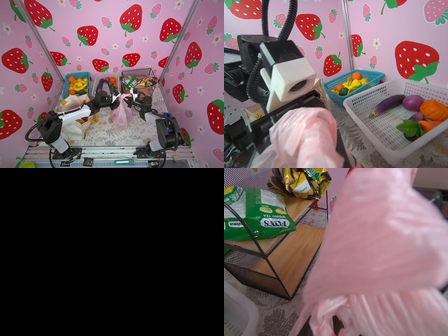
Operator: How much further along its pointing direction must the tool tip go to reach the level of the yellow packet at (302, 176)? Say it as you would aloud.
Robot: Twenty-three centimetres.
Operator: wrist view, how much up or down to line the jaws with the yellow packet at (302, 176)? Say it as you would aloud.
Robot: Twelve centimetres up.
Operator: For alignment with the yellow packet at (302, 176), what lateral step should the arm take? Say it as you would aloud.
Robot: Seven centimetres to the left.
